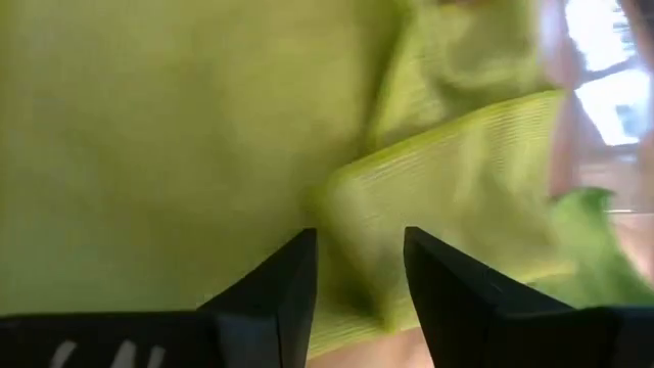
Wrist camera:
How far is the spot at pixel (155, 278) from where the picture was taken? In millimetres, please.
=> 90
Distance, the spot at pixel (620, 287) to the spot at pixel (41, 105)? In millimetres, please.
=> 339
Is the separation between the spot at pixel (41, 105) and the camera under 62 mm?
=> No.
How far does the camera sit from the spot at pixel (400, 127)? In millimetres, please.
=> 151
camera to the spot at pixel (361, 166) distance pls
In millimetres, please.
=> 130
